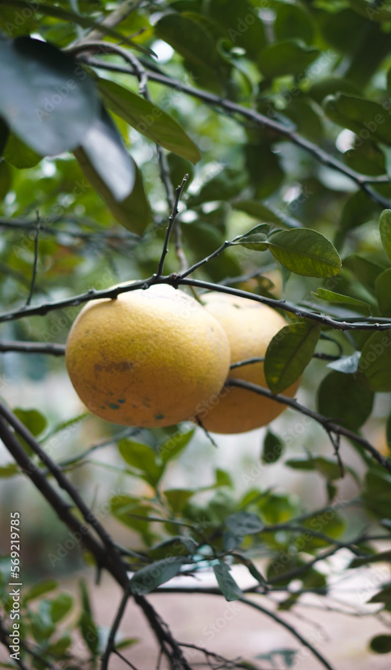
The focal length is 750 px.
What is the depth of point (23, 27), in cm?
58.9
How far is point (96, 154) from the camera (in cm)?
41.2
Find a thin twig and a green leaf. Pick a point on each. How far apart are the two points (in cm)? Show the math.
Thin twig: at (171, 225), depth ≈ 51.6 cm
Green leaf: at (148, 119), depth ≈ 52.5 cm
Gap in the image plane ≈ 7.7 cm
Depth gap = 52.5 − 51.6 = 0.9 cm
Straight-line distance = √(gap in the image plane² + depth gap²) = √(7.7² + 0.9²) = 7.8 cm
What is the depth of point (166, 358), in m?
0.590
